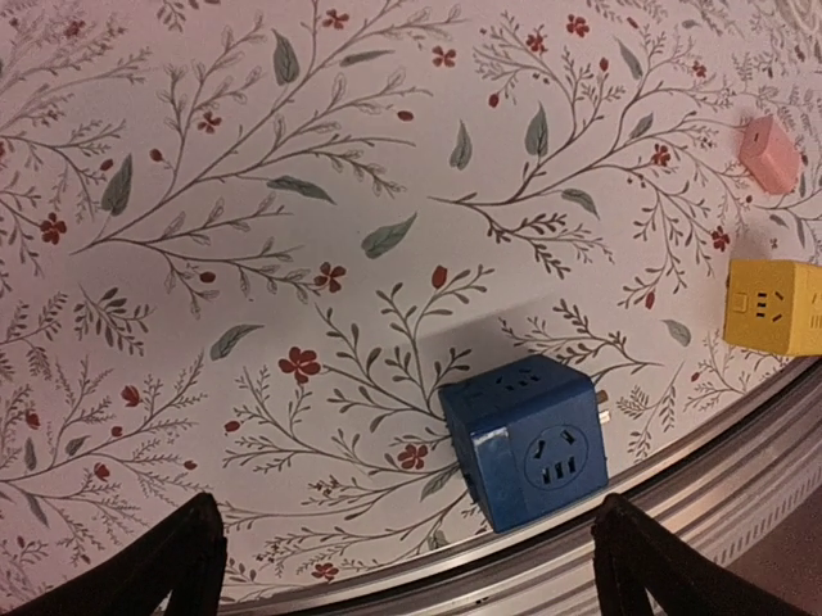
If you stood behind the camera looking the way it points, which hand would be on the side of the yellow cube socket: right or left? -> right
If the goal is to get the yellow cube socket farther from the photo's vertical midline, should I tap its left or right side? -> left
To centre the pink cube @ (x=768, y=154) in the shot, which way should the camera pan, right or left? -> right
